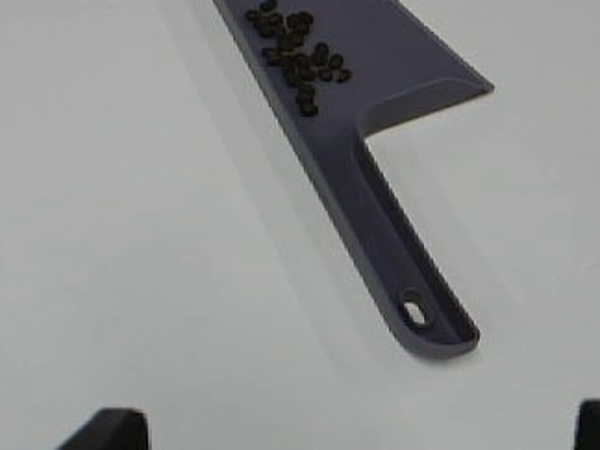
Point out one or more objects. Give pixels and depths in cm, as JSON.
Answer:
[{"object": "dustpan", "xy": [343, 69], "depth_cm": 42.5}]

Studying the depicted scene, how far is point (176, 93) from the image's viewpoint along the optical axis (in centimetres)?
42.9

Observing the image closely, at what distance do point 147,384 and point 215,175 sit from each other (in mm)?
100

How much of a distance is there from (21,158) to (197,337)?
123 mm

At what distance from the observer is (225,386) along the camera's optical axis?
346 mm

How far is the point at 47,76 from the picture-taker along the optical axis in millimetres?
439

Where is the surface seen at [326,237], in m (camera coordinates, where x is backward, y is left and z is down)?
(-0.380, -0.011, 0.005)

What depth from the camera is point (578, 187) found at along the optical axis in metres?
0.39

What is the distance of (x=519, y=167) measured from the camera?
39.4 centimetres

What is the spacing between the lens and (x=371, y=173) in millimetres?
393

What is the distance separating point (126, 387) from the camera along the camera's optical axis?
348mm

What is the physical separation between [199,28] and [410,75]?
0.351 ft

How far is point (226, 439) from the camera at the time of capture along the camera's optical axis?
0.33m

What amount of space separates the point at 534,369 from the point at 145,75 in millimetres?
225

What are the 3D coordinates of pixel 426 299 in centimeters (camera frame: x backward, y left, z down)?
(-35.7, -5.0, 2.9)
